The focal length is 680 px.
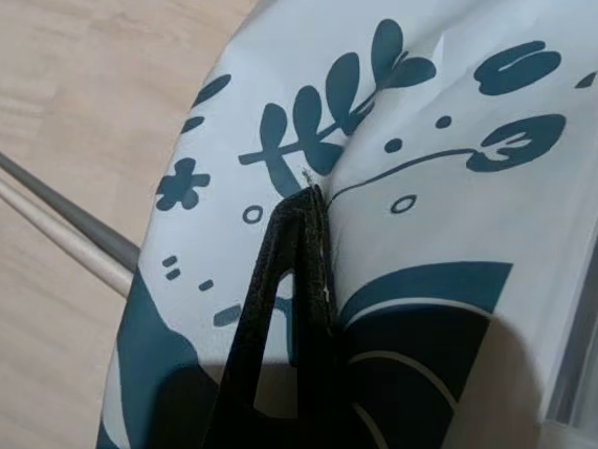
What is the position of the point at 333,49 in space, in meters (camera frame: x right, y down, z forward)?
(0.007, -0.034, 0.134)

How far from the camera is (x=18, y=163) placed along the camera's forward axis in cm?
30.6

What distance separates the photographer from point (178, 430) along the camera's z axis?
10.8 centimetres

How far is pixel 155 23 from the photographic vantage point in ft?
1.11

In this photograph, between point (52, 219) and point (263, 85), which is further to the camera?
point (52, 219)

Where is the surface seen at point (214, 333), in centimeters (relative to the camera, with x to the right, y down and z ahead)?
(-1.4, 1.8, 11.3)

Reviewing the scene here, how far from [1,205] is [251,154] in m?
0.21

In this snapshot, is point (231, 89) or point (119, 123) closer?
point (231, 89)

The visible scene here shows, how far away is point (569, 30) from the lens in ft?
0.35

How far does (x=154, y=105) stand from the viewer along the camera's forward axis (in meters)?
0.32

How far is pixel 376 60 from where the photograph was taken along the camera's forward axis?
130mm

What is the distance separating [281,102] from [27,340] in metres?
0.20

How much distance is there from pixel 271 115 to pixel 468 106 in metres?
0.04

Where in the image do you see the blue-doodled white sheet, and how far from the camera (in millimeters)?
(433, 142), 105 millimeters

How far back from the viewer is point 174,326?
0.12 meters

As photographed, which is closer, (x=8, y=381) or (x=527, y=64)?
(x=527, y=64)

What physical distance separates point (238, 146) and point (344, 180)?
1.05 inches

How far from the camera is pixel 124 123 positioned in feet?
1.05
